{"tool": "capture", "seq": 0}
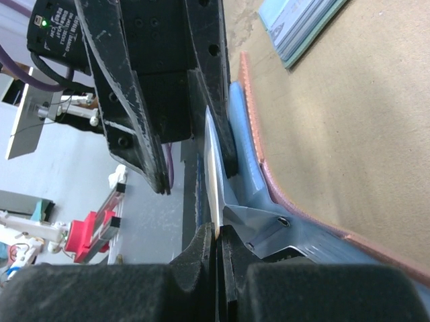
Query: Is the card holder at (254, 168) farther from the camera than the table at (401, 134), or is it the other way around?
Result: The table.
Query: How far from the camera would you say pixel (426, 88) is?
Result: ~19.3 centimeters.
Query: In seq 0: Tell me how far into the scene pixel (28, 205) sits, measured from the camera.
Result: ~257.0 centimeters.
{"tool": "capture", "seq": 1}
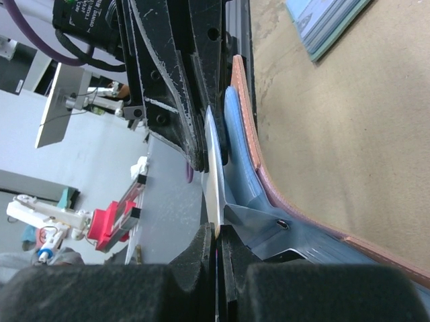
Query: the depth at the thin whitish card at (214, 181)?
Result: ~13.7 centimeters.
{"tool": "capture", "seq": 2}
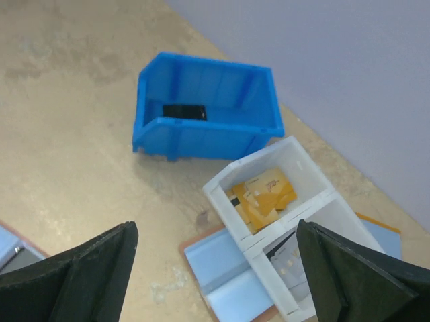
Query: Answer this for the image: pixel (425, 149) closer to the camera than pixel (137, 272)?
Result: No.
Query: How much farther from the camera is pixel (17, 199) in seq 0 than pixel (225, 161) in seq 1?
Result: 238.9 centimeters.
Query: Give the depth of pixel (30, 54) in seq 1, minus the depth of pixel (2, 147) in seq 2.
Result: 67.6 centimeters.
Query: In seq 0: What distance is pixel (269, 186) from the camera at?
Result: ~13.6 centimeters.
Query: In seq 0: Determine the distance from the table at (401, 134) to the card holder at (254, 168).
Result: ~12.9 centimeters.
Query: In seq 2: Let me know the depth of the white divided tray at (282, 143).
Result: ~50.3 centimeters.
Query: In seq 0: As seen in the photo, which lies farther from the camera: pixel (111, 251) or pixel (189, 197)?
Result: Pixel (111, 251).
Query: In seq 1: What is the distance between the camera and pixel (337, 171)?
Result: ~24.7 centimeters.
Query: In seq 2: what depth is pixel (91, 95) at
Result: ~55.8 centimeters.
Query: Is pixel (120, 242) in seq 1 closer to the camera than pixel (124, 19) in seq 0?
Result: No.
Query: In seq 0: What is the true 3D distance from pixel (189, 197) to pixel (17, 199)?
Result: ~267.9 centimeters.
